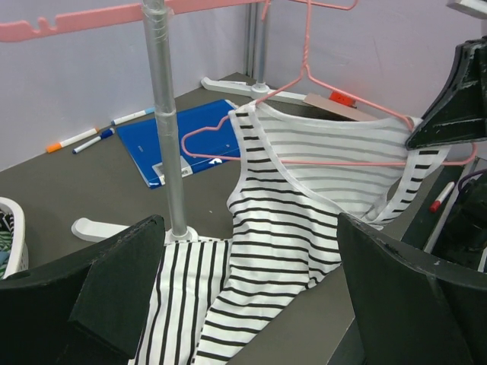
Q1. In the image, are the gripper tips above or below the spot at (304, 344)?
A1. above

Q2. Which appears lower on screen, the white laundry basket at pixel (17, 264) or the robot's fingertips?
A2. the white laundry basket at pixel (17, 264)

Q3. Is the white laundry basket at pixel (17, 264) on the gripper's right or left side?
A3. left

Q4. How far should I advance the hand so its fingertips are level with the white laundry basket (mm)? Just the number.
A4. 78

